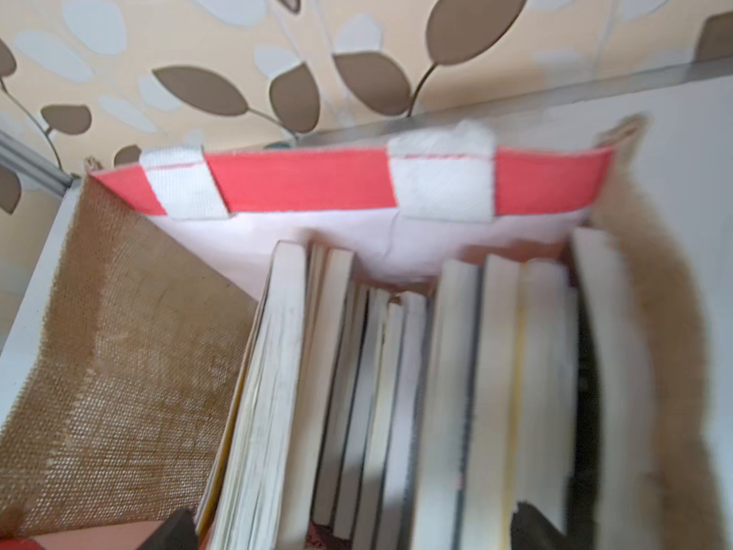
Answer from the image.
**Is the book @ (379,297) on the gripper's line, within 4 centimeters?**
yes

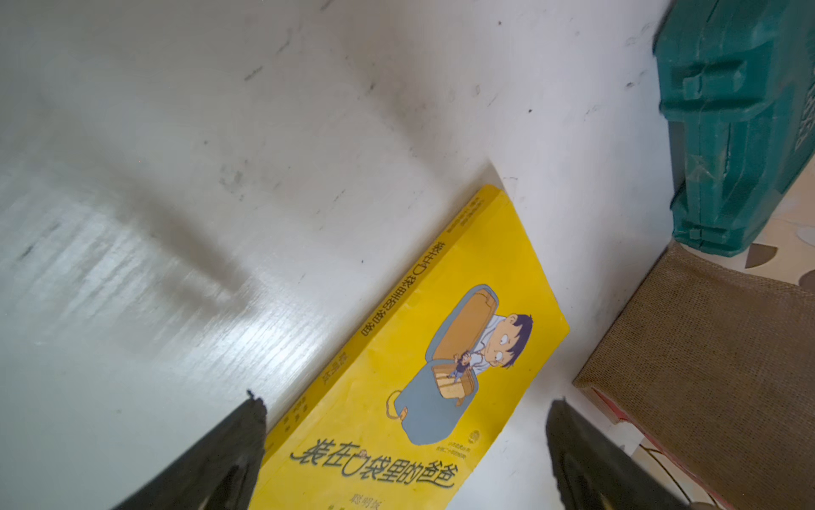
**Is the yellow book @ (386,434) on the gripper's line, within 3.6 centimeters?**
no

